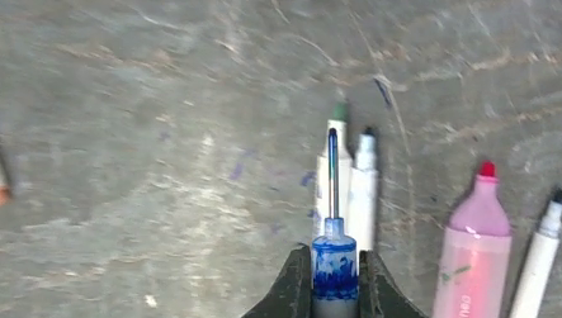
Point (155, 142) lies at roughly 222 millimeters from the camera.
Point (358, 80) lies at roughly 202 millimeters from the camera.
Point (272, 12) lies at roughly 207 millimeters from the camera.
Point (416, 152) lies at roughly 199 millimeters from the camera.
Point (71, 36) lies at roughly 226 millimeters from the camera.
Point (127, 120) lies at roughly 223 millimeters from the camera.
